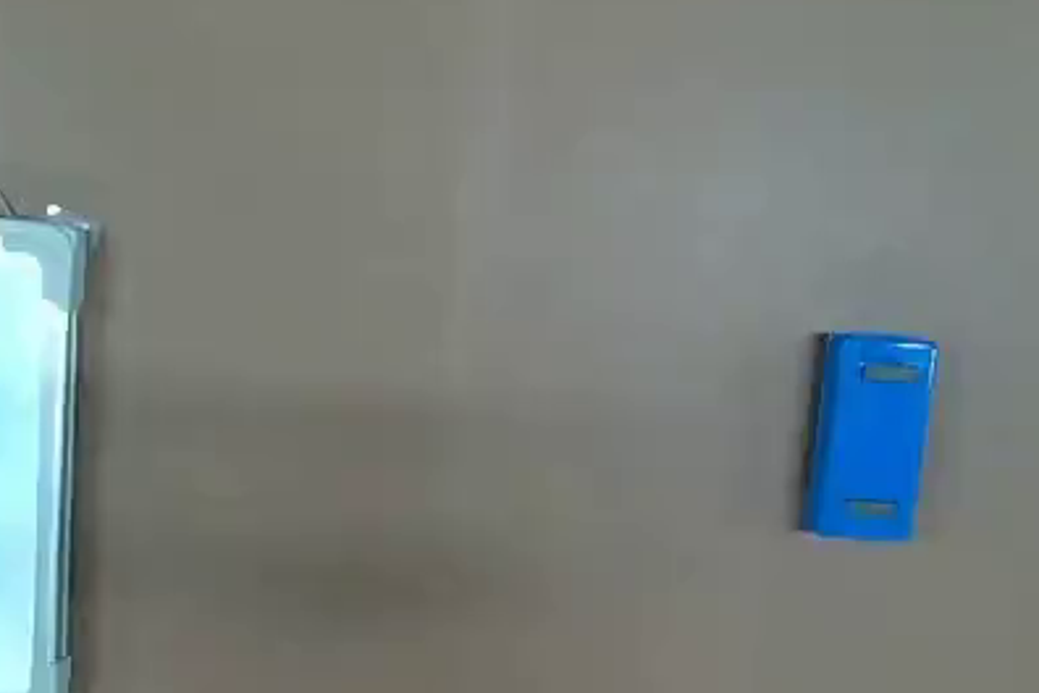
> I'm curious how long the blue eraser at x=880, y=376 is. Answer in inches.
4 inches
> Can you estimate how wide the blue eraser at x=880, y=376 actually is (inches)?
2 inches
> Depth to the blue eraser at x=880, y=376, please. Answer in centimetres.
53 centimetres
